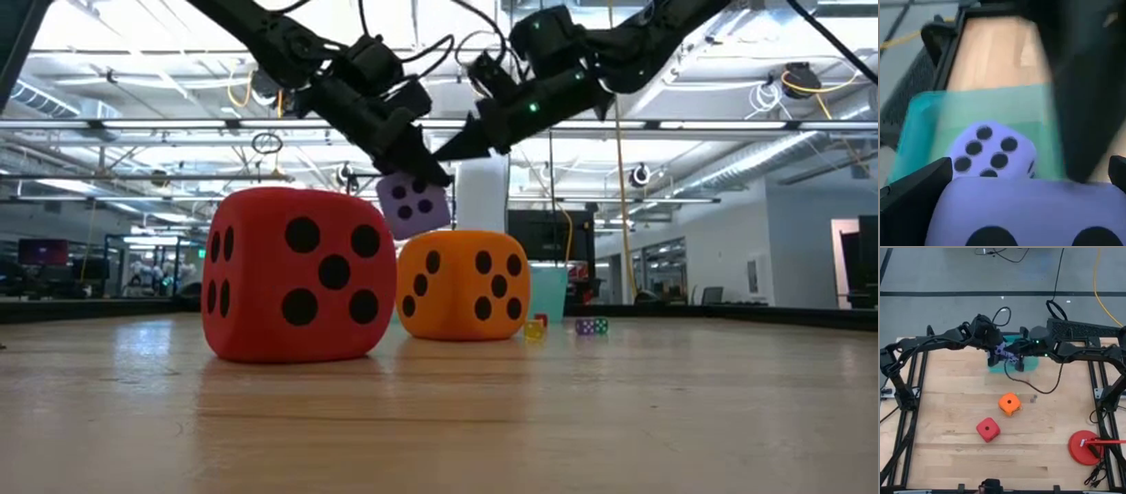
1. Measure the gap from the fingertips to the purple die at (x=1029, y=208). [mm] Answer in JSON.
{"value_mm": 43}
